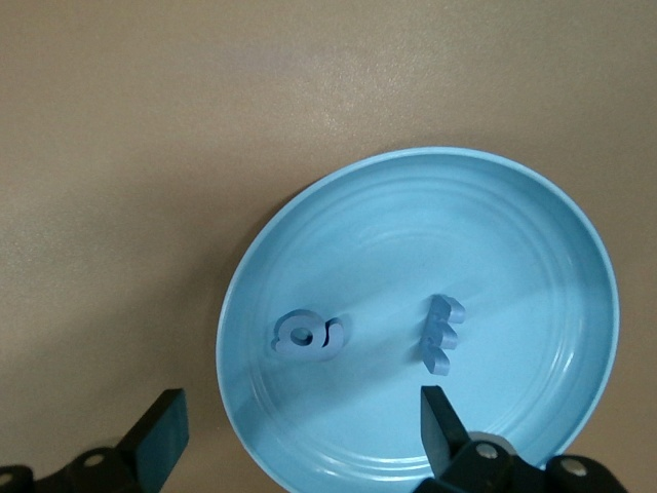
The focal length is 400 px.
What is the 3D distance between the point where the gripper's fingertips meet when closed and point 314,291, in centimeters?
5.2

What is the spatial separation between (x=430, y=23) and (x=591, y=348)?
0.587ft

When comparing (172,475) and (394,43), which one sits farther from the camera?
(172,475)

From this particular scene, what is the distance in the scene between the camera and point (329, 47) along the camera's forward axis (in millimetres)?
177

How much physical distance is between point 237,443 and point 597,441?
216mm

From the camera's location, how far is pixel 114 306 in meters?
0.196

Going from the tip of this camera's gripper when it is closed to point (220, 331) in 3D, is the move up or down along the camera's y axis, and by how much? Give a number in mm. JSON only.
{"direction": "up", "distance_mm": 23}

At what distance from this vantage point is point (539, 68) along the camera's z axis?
0.187 metres

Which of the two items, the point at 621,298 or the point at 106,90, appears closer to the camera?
the point at 106,90

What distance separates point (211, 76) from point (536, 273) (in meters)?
0.185

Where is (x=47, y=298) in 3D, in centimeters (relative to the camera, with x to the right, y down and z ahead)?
(-13.8, 2.4, 19.2)

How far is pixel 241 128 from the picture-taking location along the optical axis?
0.597 ft

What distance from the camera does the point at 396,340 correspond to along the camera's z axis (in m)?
0.210

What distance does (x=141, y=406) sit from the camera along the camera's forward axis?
0.210m

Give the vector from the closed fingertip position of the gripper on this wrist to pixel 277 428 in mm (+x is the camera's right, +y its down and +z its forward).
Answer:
(-17, 34, 42)

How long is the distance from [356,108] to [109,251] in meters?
0.136

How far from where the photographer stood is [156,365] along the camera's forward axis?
205mm

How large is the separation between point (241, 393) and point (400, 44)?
7.12 inches

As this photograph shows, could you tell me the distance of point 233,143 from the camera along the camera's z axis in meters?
0.183

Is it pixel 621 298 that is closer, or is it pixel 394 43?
pixel 394 43

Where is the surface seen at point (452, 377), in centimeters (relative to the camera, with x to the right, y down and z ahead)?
(6.7, 7.1, 21.7)

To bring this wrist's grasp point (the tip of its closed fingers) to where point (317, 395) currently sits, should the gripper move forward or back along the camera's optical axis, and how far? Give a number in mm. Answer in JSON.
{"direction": "forward", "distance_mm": 49}

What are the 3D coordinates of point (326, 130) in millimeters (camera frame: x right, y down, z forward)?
(-2, -55, 186)

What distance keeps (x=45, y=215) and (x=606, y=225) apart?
0.279 meters

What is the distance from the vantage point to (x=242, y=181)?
18.8 cm
